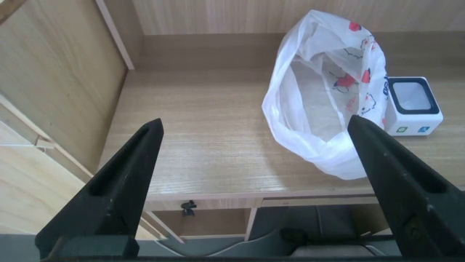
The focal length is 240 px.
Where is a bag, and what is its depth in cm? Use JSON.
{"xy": [328, 83], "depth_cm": 57.4}
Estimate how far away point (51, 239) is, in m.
0.07
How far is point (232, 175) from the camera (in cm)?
44.2
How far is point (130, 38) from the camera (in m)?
0.57
